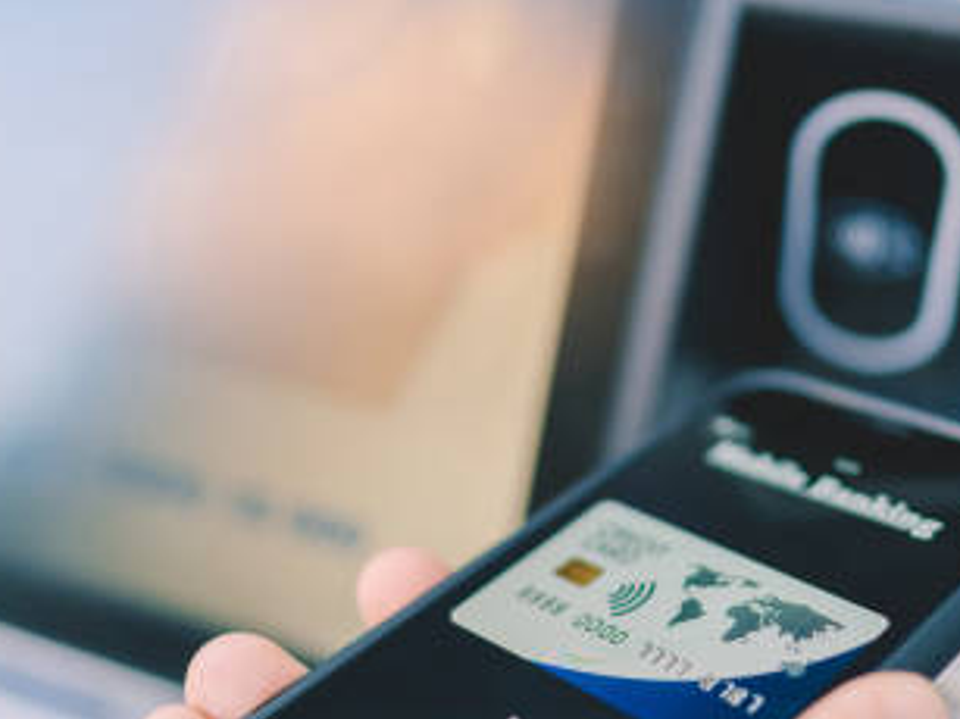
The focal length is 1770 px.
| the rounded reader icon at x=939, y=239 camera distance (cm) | 45.7 |
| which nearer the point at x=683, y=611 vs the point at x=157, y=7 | point at x=683, y=611 |
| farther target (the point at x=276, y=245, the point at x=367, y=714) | point at x=276, y=245 |
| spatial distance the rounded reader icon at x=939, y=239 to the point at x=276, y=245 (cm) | 19.8 |
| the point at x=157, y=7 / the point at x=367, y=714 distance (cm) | 26.0 |
